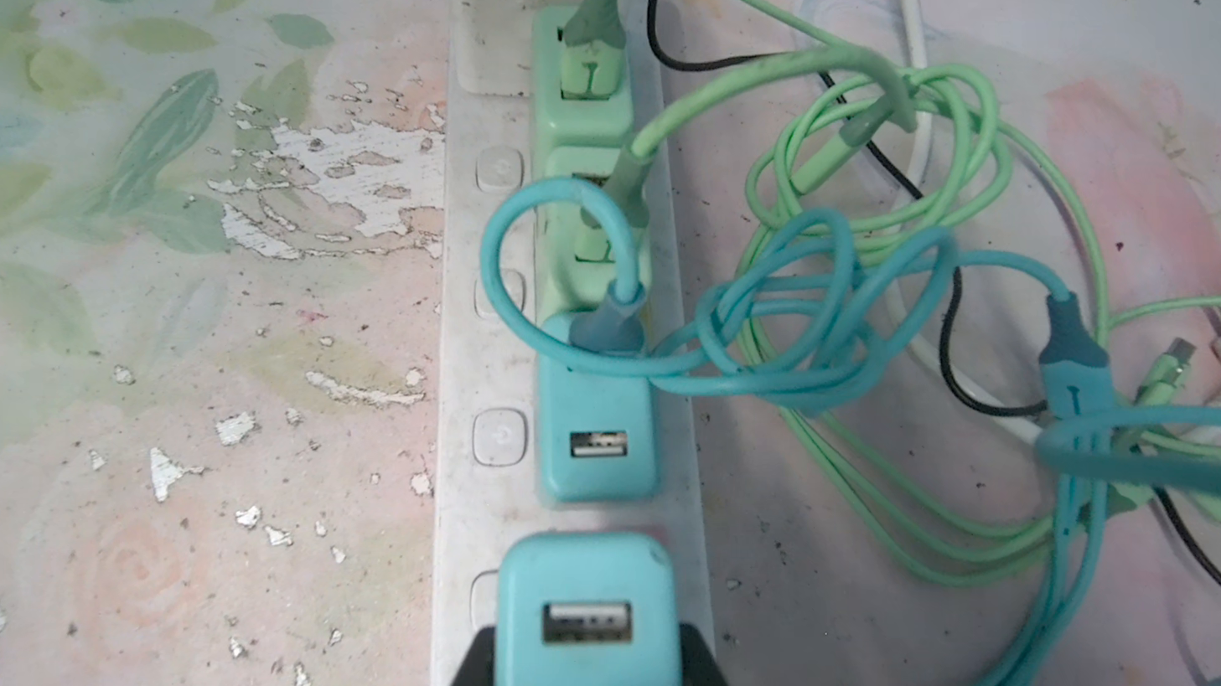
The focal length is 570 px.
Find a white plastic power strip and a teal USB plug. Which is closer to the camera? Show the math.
White plastic power strip: at (490, 506), depth ≈ 16.0 cm
Teal USB plug: at (596, 411), depth ≈ 12.3 cm
Comparison: 12.3 < 16.0
Answer: teal USB plug
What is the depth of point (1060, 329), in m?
0.147
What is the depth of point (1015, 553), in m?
0.196
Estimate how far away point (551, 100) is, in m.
0.144
